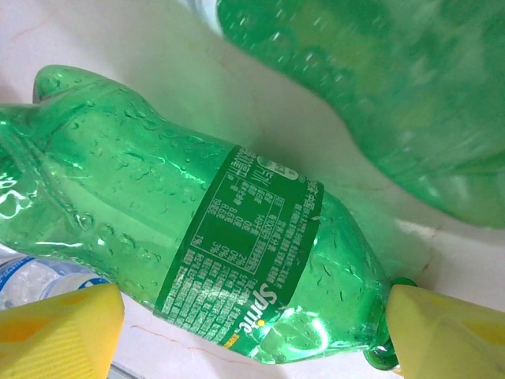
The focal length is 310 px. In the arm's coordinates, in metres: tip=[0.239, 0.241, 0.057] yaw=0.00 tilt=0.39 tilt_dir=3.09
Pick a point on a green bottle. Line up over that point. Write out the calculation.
Green bottle: at (197, 237)
Going straight down, the gripper lands at: (255, 300)
Error right in the picture ≈ -0.012 m
Error up in the picture ≈ 0.026 m
Picture right, in the arm's axes = (cos(yaw), sin(yaw)) = (cos(0.00), sin(0.00)) = (1.000, 0.000)
Picture up, in the arm's axes = (-sin(yaw), cos(yaw)) = (0.000, 1.000)
Move = error right * picture right + error up * picture up = -0.012 * (1.000, 0.000) + 0.026 * (0.000, 1.000) = (-0.012, 0.026) m
Target = tip + move = (0.239, 0.241) + (-0.012, 0.026) = (0.227, 0.267) m
Distance to move = sqrt((-0.012)^2 + 0.026^2) = 0.029 m
Lined up before moving (within 0.02 m)? 0.029 >= 0.02, so no
